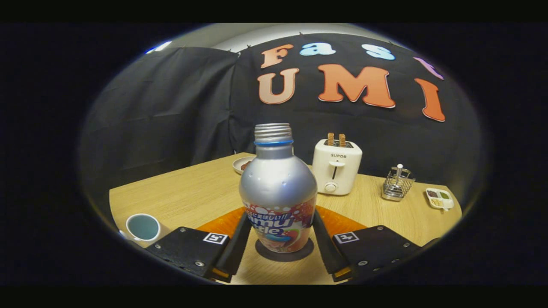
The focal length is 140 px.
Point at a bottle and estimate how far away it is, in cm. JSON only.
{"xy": [278, 195], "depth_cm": 9.2}
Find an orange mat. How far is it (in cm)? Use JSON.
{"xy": [343, 222], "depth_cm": 10.1}
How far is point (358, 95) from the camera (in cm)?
48.7
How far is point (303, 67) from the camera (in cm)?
56.8
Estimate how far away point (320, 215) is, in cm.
12.3
